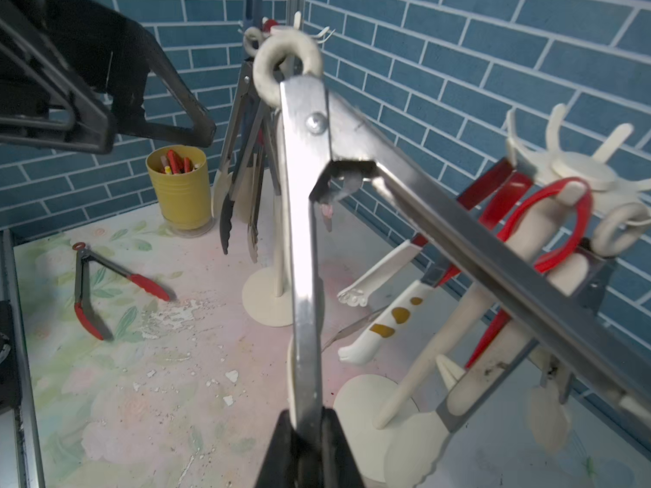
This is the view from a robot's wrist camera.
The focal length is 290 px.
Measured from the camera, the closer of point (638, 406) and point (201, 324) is point (638, 406).
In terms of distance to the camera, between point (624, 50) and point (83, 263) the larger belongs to point (83, 263).
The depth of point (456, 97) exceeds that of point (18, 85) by 43.8cm.
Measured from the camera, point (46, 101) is 11.5cm away.
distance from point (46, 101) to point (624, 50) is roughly 58.3cm
